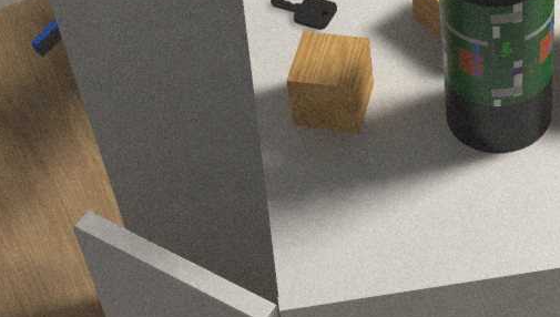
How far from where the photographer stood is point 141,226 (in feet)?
3.968

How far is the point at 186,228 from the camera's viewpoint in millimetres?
1205

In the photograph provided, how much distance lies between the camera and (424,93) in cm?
89.1

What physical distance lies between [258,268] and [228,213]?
2.93 inches

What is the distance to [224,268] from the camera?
4.075 ft

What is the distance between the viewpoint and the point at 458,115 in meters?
0.848

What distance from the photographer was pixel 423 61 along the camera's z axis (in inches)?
35.70

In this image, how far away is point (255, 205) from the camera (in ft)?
3.845

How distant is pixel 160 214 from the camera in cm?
119.4

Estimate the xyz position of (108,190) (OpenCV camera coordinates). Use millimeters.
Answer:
(-153, 28, 1377)

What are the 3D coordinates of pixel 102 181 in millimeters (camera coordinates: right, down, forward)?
(-159, 20, 1384)
